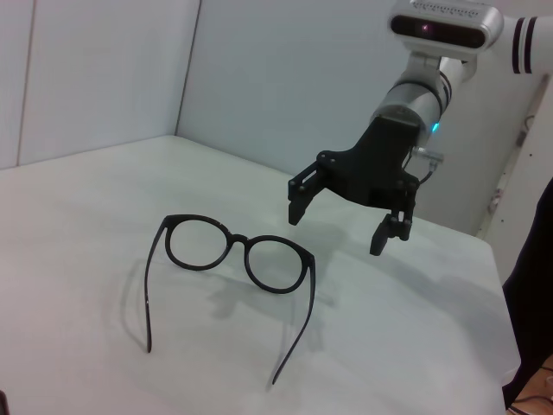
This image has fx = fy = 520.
Let me know the depth of point 69,328.
A) 170.0 centimeters
B) 17.8 centimeters
C) 80.2 centimeters
D) 37.8 centimeters
-> D)
Estimate the distance between the camera and point 172,253.
A) 79.1 centimeters
B) 50.1 centimeters
-> B)
How far is point 546,348 to point 182,319?
A) 160.1 centimeters
B) 85.5 centimeters
-> B)
How far off is point 182,319 from whoever took this picture?
A) 42.5 centimeters
B) 60.3 centimeters
-> A)
Depth reading at point 301,133?
A) 91.5 centimeters
B) 183.0 centimeters
-> A)
Would point 54,390 be more than 70 centimeters from the camera in this shot?
A) Yes
B) No
-> B)
depth of point 546,348
A) 101.2 centimeters
B) 49.7 centimeters
-> A)
What depth would a depth sensor at the camera report for point 313,327?
A) 24.1 centimeters
B) 90.3 centimeters
C) 46.6 centimeters
-> C)
